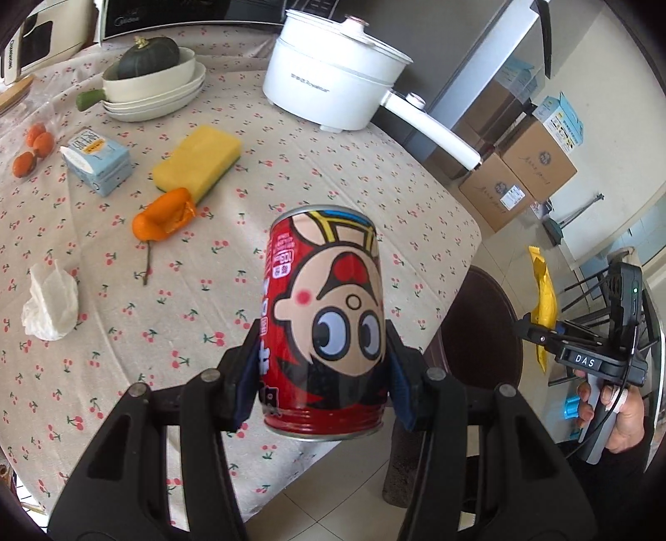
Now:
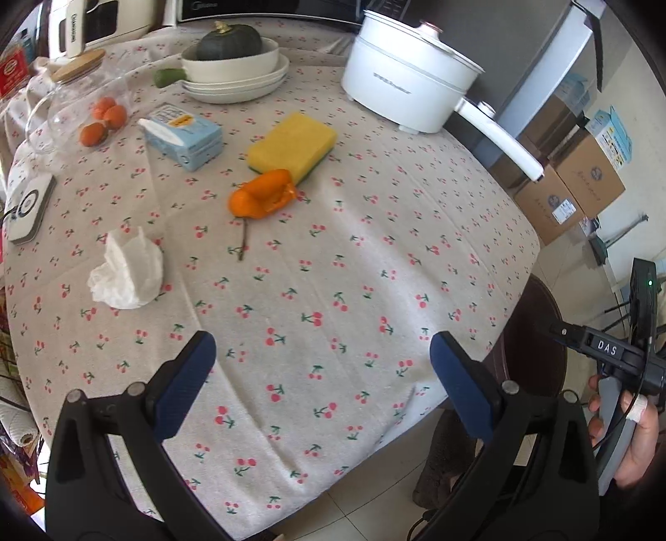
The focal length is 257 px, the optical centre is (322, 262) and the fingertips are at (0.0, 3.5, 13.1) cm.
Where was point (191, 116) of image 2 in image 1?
[103, 140]
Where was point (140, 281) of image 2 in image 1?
[58, 313]
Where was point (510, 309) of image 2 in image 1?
[444, 309]
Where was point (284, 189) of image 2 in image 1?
[185, 207]
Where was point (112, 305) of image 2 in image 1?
[40, 337]
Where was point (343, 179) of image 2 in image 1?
[248, 189]
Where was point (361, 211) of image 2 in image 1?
[265, 221]
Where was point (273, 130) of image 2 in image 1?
[179, 146]
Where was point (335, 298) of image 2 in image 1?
[237, 315]
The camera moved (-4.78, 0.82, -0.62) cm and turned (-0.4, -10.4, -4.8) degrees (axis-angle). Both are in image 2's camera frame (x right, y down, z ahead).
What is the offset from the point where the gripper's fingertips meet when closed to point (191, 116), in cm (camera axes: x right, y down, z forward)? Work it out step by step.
Same point in image 1: (103, 140)
Lens distortion: too large to triangulate
Estimated depth: about 22.7 cm
Right of the camera: about -14.7 cm
Down from the camera: about -16.4 cm
Offset = (right, down, depth) - fingertips = (-14.7, -16.4, 22.7) - (0.0, 3.5, 13.1) = (-14.7, -19.9, 9.6) cm
Would the fingertips close on that exact spot? no
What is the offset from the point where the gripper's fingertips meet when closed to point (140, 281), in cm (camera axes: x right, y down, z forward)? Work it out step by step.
Same point in image 1: (58, 313)
Lens distortion: too large to triangulate
Estimated depth: about 15.6 cm
Right of the camera: about -13.6 cm
Down from the camera: about 1.4 cm
Offset = (right, down, depth) - fingertips = (-13.6, 1.4, 15.6) - (0.0, 3.5, 13.1) = (-13.6, -2.1, 2.5) cm
Would the fingertips close on that exact spot? no
